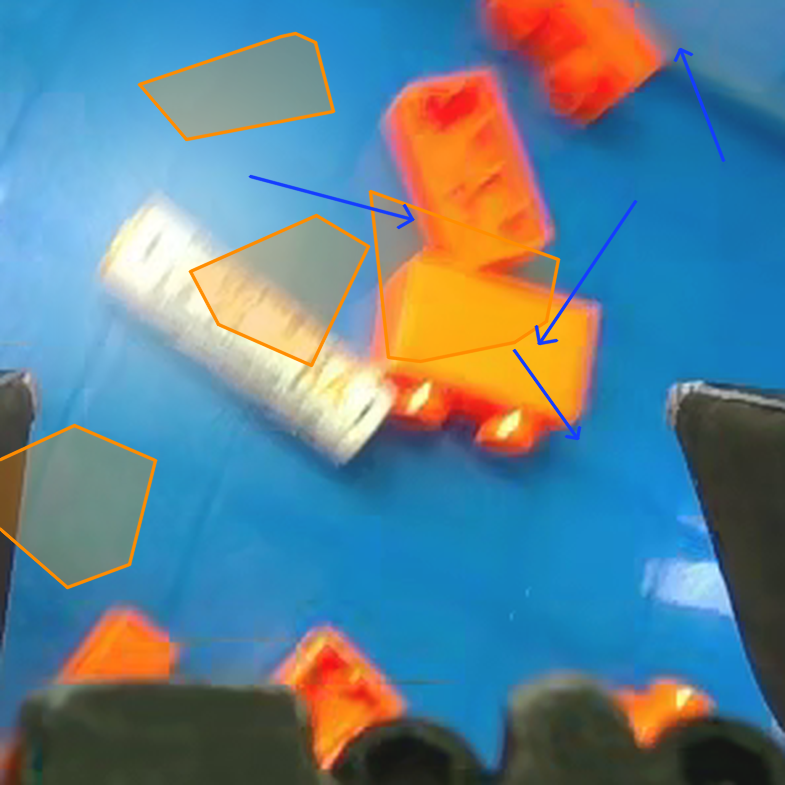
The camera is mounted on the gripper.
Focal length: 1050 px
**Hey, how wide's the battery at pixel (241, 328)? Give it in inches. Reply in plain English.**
Looks like 0.6 inches.

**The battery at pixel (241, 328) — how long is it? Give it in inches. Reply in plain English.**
Somewhere around 2.0 inches.

